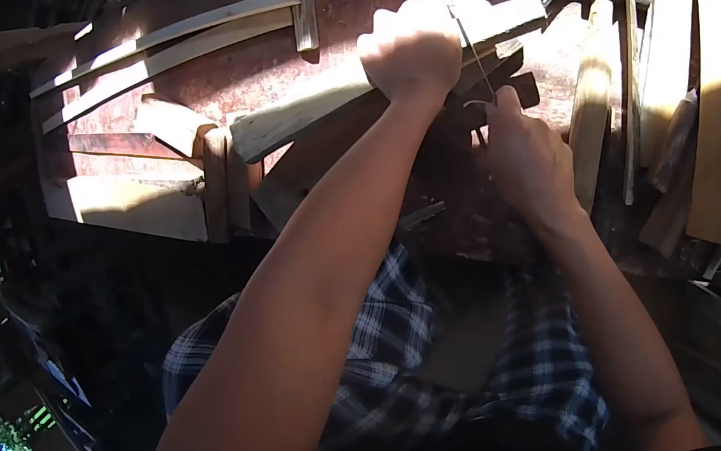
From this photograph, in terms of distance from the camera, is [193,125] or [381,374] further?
[193,125]

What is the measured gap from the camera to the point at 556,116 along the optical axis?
405 millimetres

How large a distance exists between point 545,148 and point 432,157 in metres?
0.202

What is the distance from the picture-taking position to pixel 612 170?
39.1 cm

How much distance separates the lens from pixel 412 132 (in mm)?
311

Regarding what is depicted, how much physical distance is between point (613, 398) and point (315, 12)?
56.4 cm

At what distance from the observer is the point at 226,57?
56.6 centimetres

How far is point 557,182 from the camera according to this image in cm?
29.9

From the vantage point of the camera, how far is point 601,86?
343mm

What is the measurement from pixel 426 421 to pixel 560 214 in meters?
0.240

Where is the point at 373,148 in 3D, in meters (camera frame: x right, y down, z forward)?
(0.009, -0.055, 0.278)

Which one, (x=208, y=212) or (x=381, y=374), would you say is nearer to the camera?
(x=381, y=374)

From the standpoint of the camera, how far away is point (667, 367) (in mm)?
225

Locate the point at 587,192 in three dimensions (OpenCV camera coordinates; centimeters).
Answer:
(24.9, -3.9, 38.2)

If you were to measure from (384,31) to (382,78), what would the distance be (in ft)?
0.165

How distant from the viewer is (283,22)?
0.495 metres

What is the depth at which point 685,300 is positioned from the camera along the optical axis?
90.2cm

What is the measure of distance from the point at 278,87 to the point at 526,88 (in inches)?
13.53

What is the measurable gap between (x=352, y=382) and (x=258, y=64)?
0.474 m

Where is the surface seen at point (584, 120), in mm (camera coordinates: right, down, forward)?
(236, -116, 360)
